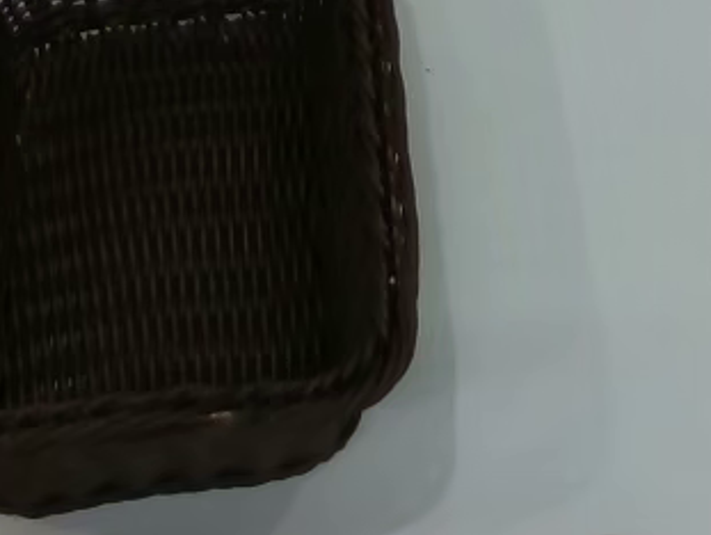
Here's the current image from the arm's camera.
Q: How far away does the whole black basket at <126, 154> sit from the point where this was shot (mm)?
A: ~601 mm.
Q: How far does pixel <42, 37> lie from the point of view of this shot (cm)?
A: ~64.1 cm.
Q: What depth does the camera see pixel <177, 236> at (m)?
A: ~0.576 m.
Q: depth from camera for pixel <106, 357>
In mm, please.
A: ~547 mm.
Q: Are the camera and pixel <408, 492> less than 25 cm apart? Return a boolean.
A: False
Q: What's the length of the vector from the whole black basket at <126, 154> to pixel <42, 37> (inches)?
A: ~3.2 in.
